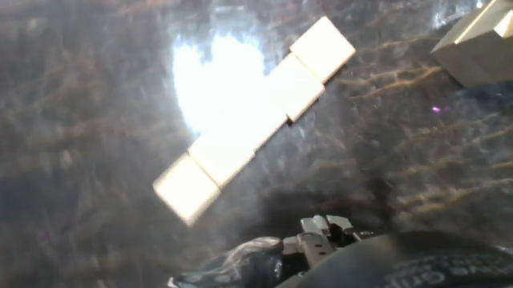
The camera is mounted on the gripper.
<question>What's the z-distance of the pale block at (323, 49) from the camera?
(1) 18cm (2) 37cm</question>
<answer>(2) 37cm</answer>
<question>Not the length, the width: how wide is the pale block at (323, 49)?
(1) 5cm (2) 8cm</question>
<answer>(1) 5cm</answer>
